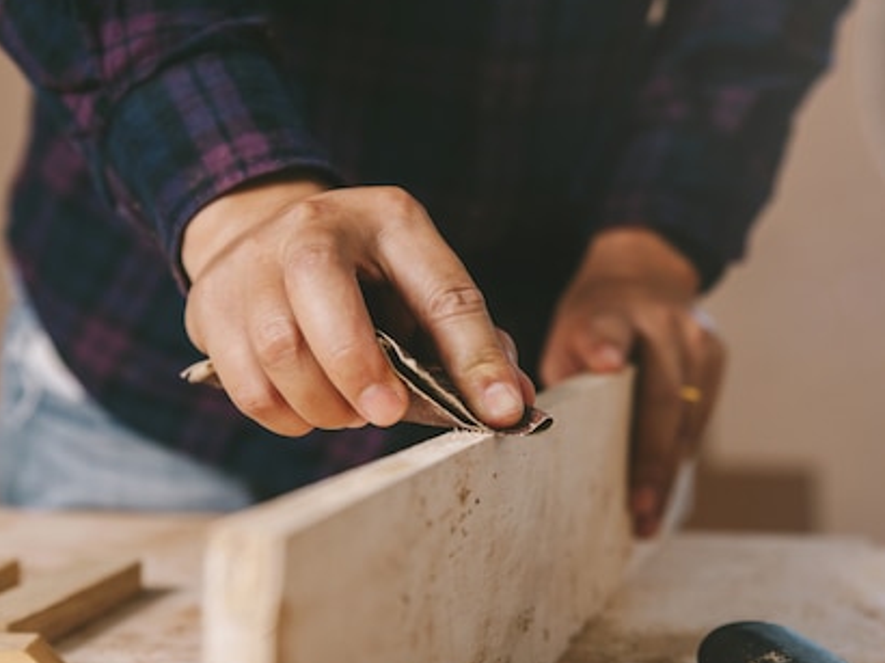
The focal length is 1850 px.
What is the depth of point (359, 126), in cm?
101.4
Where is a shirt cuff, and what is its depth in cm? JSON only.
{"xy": [203, 139], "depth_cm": 73.5}
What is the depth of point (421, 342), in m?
0.673
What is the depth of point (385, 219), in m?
0.674
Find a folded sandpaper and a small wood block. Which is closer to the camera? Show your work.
Folded sandpaper: pixel (419, 396), depth ≈ 65.6 cm
Small wood block: pixel (55, 601), depth ≈ 76.3 cm
Depths: 65.6 < 76.3
Closer to the camera: folded sandpaper
